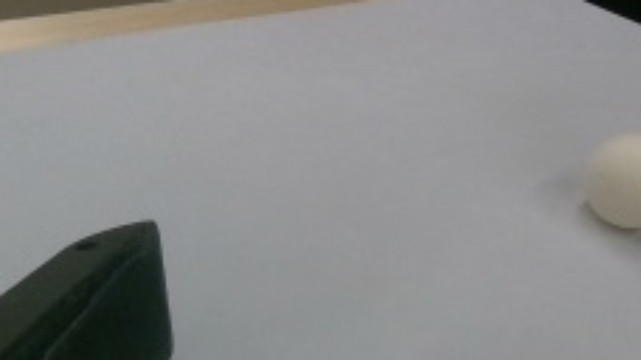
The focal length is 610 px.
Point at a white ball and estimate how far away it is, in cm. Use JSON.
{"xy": [636, 170], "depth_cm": 24.1}
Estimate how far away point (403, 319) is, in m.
0.207
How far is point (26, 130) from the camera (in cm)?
26.7
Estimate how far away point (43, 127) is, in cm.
27.0
